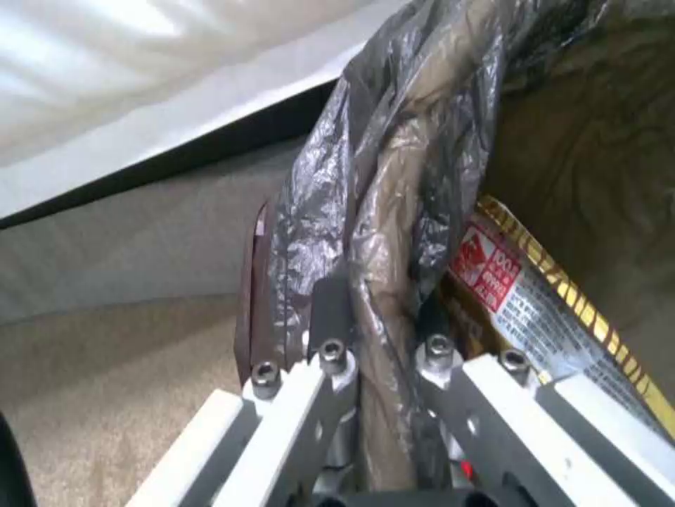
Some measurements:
Question: depth check: the spot at (263,317) beyond the spot at (34,273)?
[A] Yes
[B] No
Answer: B

Question: Let me check the distance from the spot at (34,273) to the spot at (315,173).
[A] 53.9 centimeters
[B] 36.5 centimeters
Answer: A

Question: What's the depth to the spot at (613,360)?
[A] 16.0 centimeters
[B] 32.3 centimeters
Answer: A

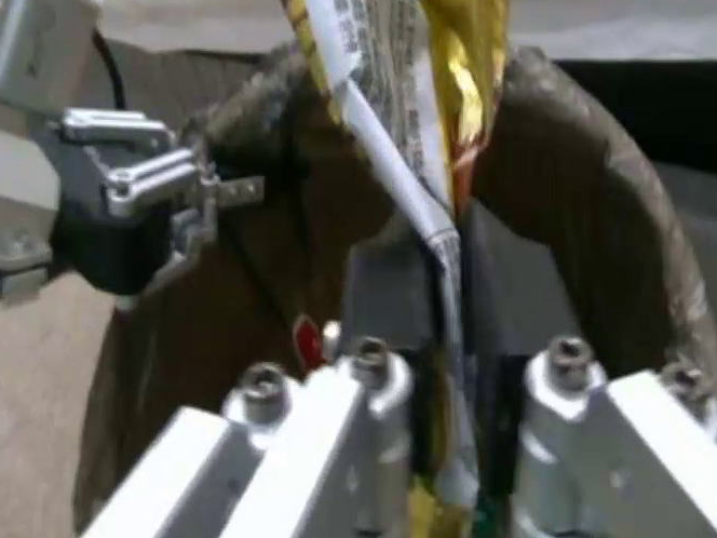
Question: depth check: the spot at (219,16) beyond the spot at (704,102)?
[A] Yes
[B] No
Answer: A

Question: Let me check the distance from the spot at (631,94) to the spot at (429,194).
[A] 87.9 centimeters
[B] 18.8 centimeters
[C] 40.7 centimeters
[D] 189.9 centimeters
Answer: C

Question: What's the depth to the spot at (425,287)?
[A] 2.8 centimeters
[B] 1.5 centimeters
[C] 10.3 centimeters
[D] 5.4 centimeters
Answer: C

